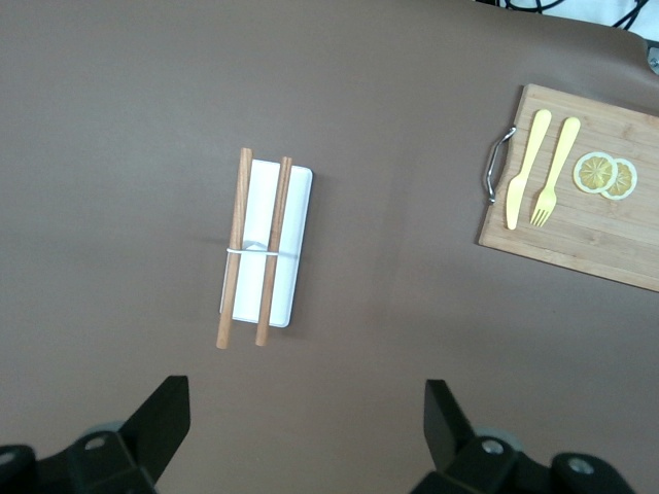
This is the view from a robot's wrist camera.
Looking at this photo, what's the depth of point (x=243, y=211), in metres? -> 0.459 m.
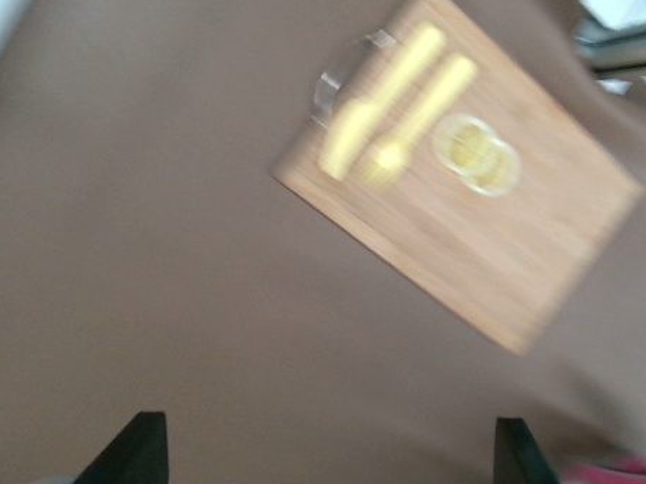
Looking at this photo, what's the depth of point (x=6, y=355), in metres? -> 0.529 m.
